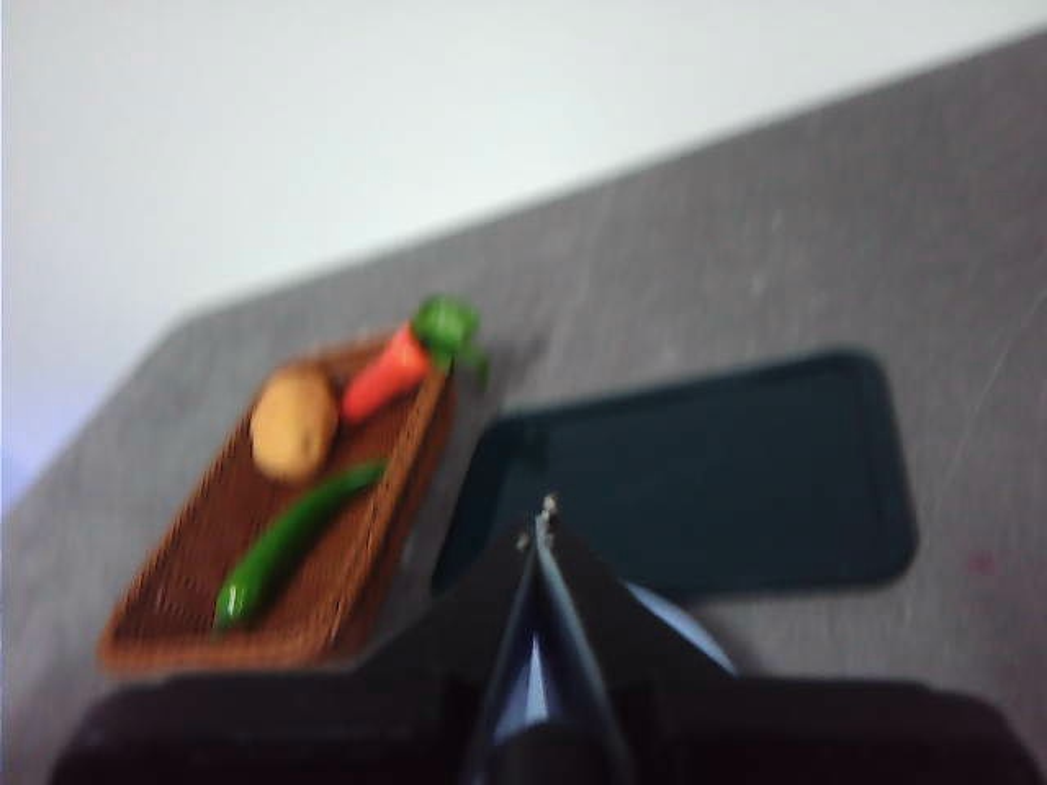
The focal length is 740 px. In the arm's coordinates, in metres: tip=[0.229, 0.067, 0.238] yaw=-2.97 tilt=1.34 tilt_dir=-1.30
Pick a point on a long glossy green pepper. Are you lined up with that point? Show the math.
Long glossy green pepper: at (278, 551)
Where the gripper would land if lowered straight down: below the picture
Offset right in the picture ≈ -0.256 m
Offset up in the picture ≈ 0.237 m
Picture right, in the arm's axes = (cos(yaw), sin(yaw)) = (cos(-2.97), sin(-2.97)) = (-0.985, -0.171)
Picture up, in the arm's axes = (-sin(yaw), cos(yaw)) = (0.171, -0.985)
Move = offset right × picture right + offset up × picture up = -0.256 × (-0.985, -0.171) + 0.237 × (0.171, -0.985) = (0.293, -0.190) m
Goal = tip + move = (0.229, 0.067) + (0.293, -0.190) = (0.522, -0.123) m
Distance to move = √(0.293² + (-0.190)²) = 0.349 m
Lined up (within 0.02 m)? 0.349 ≥ 0.02, so no
